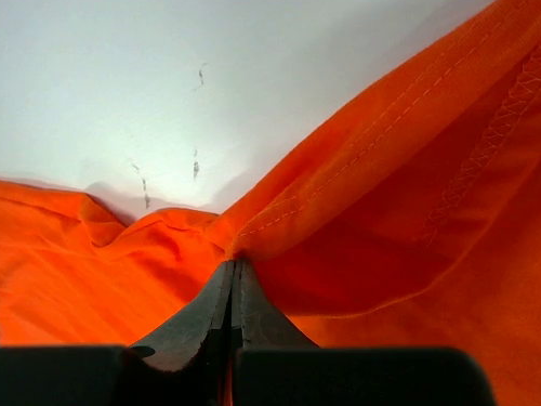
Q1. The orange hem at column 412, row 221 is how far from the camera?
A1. Relative to the camera, the orange hem at column 412, row 221 sits at a depth of 15.5 centimetres.

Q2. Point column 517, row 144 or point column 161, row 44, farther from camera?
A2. For point column 517, row 144 versus point column 161, row 44, the deeper object is point column 161, row 44.

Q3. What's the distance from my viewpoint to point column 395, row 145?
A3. Along the camera's viewing axis, point column 395, row 145 is 13.4 centimetres out.

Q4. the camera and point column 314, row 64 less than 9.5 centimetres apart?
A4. No

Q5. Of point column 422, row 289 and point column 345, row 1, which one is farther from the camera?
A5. Of the pair point column 345, row 1 and point column 422, row 289, the one farther out is point column 422, row 289.

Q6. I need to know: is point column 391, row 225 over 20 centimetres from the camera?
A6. No

